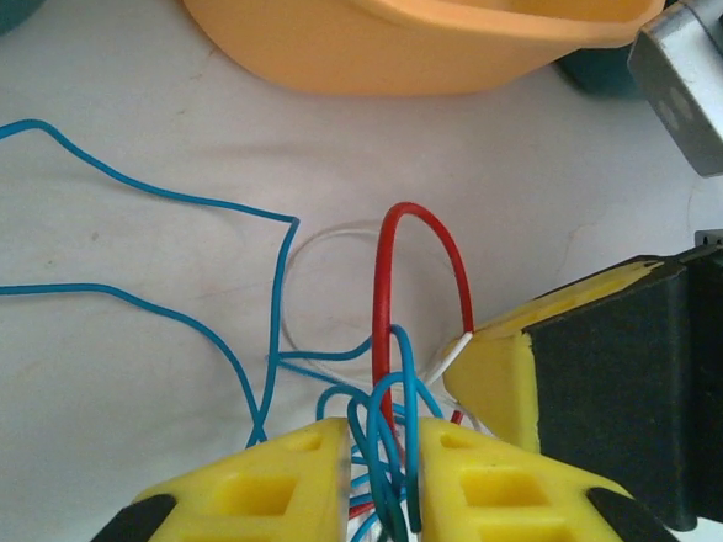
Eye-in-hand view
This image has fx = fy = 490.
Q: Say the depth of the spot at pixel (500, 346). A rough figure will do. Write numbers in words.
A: Twelve centimetres
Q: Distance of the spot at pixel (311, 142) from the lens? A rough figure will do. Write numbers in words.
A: Fifteen centimetres
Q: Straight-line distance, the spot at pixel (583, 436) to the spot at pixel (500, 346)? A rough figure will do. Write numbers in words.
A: Three centimetres
